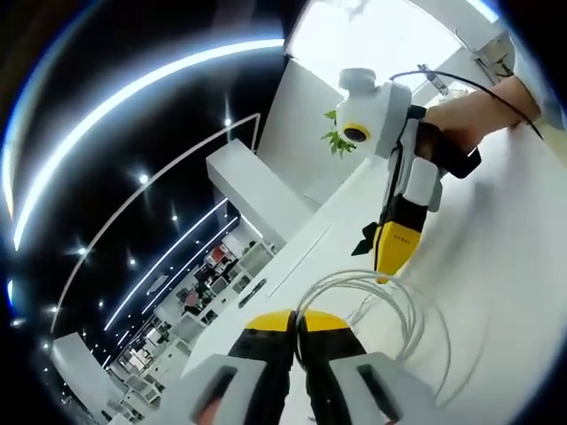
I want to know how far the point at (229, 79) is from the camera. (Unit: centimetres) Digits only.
190.4
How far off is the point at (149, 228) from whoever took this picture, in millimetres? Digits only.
3199
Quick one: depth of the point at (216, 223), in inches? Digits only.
202.8
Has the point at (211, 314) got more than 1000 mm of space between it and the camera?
Yes
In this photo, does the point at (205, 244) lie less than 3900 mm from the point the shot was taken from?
No
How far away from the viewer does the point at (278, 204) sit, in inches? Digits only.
117.6
